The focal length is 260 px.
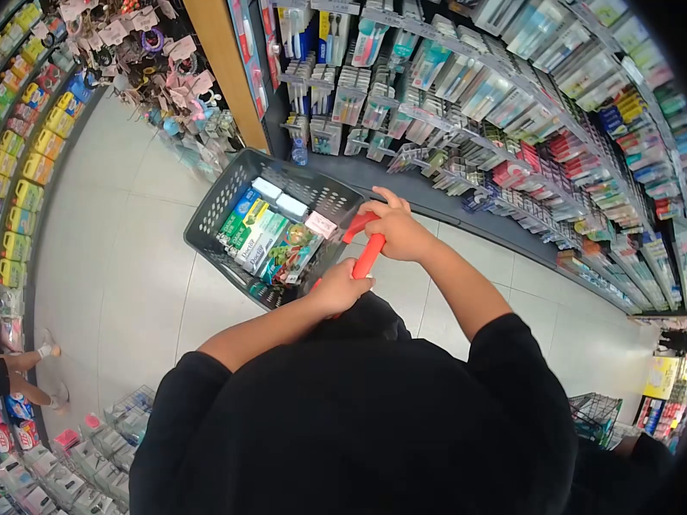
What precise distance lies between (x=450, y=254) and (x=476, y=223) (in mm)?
1019

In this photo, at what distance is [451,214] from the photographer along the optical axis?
119.2 centimetres

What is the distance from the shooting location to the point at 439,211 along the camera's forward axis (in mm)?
1199

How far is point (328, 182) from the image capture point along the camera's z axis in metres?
0.72

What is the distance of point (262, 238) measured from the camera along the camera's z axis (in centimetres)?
90.5

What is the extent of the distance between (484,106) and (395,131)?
0.36 m

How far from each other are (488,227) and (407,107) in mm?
885

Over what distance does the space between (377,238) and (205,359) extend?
0.32 metres

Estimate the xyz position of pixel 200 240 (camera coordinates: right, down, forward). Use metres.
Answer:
(-0.493, -0.061, 0.816)

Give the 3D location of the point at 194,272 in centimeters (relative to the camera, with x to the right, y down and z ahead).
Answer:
(-71.5, 7.0, 112.8)

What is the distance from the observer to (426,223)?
1.32m

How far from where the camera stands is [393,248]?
1.360 feet

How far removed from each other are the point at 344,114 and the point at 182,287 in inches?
42.14

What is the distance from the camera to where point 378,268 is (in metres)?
1.24

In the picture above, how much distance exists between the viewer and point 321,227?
0.95 meters

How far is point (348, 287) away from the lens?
0.39 meters

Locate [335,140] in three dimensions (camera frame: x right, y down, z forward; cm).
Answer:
(-2.5, -47.5, 99.4)
